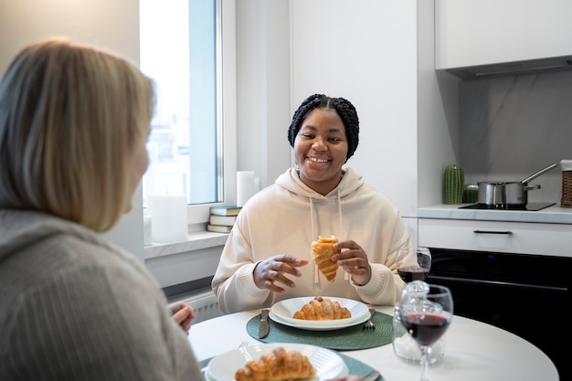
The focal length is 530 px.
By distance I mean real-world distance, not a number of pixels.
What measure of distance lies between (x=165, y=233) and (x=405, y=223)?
1260 millimetres

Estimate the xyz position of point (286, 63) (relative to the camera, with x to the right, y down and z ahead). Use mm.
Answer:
(3, -782, 3270)

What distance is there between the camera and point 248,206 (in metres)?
2.04

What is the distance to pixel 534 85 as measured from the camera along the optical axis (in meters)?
3.20

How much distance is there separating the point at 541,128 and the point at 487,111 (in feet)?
1.10

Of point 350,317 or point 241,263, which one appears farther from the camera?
point 241,263

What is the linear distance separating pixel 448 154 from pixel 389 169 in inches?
21.4

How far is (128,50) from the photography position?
6.15 ft

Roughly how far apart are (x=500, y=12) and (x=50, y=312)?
9.36 feet

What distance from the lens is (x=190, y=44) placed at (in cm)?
292

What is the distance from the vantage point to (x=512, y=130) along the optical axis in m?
3.28

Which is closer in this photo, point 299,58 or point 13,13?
point 13,13

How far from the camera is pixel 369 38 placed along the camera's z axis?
299 cm

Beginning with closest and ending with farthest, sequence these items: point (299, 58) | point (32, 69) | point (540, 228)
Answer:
point (32, 69) → point (540, 228) → point (299, 58)

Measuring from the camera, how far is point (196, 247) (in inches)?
104

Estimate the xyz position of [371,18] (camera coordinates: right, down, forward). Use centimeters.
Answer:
(48, -96, 298)

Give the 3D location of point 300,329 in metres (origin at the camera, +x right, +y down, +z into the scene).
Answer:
(0.04, 0.38, 1.45)

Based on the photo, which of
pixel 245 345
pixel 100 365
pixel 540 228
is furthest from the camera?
pixel 540 228

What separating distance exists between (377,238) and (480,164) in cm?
170

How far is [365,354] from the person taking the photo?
1.26 m

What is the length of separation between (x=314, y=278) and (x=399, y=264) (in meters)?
0.45

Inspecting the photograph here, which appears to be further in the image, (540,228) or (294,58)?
(294,58)

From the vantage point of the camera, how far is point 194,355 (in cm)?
80
